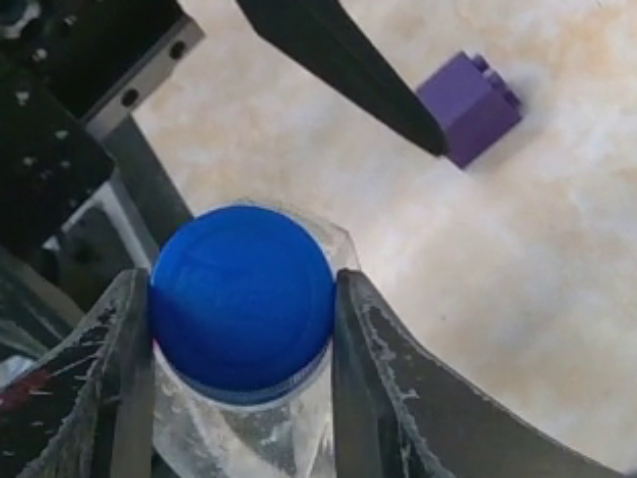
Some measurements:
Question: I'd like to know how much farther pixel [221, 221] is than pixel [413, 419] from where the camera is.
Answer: ~51 mm

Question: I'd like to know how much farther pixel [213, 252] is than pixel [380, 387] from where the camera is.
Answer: ~38 mm

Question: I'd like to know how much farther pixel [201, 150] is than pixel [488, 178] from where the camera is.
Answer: ~146 mm

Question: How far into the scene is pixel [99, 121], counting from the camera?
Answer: ~250 mm

